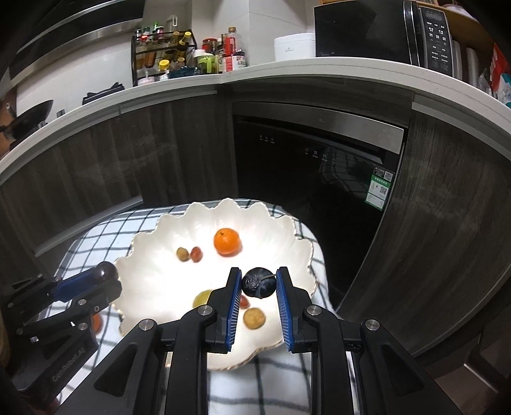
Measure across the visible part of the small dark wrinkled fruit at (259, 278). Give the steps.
Real span ≈ 2.0 cm
Endpoints: (259, 267), (259, 298)
Span in pixels = 298 − 267 = 31 px
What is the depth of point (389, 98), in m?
0.237
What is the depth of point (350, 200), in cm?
41.3
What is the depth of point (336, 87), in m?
0.314
